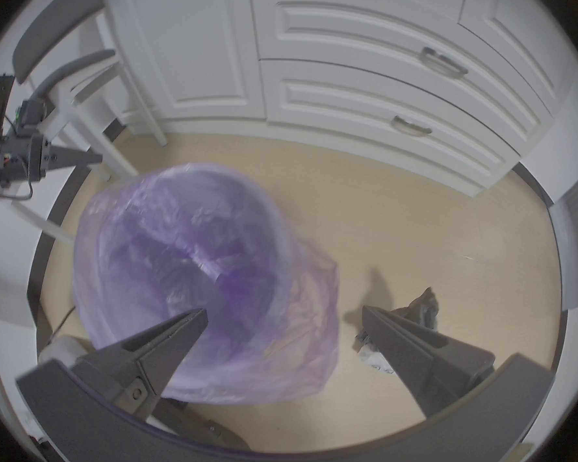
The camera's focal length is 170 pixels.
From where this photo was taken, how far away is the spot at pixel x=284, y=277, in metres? Approximately 0.126 metres
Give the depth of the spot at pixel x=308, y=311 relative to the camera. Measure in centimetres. Approximately 33.0 centimetres
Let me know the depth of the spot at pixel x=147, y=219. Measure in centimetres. Approximately 18.7 centimetres
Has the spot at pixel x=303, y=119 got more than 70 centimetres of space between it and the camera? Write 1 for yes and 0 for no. 0
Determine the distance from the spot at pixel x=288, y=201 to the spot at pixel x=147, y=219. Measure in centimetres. Approximately 31.8 centimetres
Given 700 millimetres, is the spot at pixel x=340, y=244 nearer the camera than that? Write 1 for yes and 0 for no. 1
